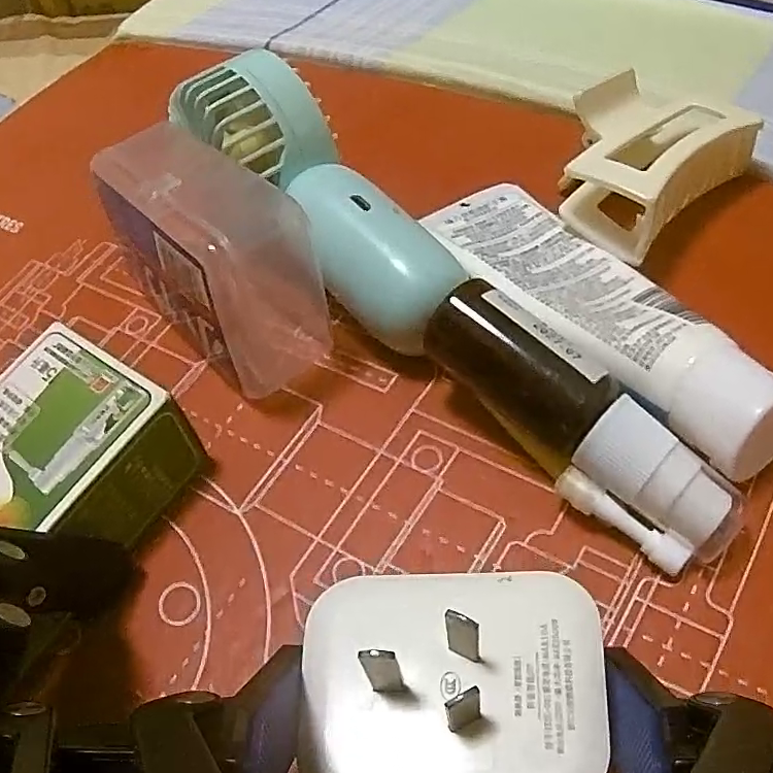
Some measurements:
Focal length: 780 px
**If this photo were printed as a transparency, would the white tube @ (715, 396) appear on the right or left when viewed face-down?
A) right
B) left**
B)

**Dragging the white tube to the right in the image: away from the centre or toward the centre?
A) away from the centre
B) toward the centre**
A)

**If the photo were flipped vertically, which side would the white cap @ (630, 451) be on, left or right?
A) right
B) left**
A)

**Moving sideways at a steady speed, the white cap @ (630, 451) would exit the picture slowest by heading which way, right or left?
A) right
B) left**
B)

